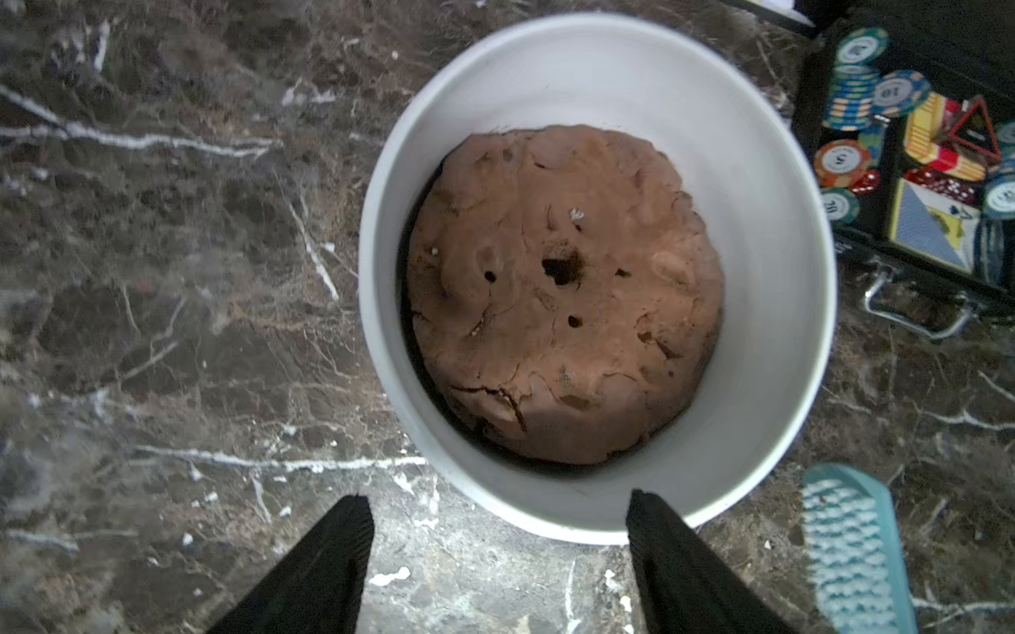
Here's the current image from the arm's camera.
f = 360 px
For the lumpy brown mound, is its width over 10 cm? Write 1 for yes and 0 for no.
1
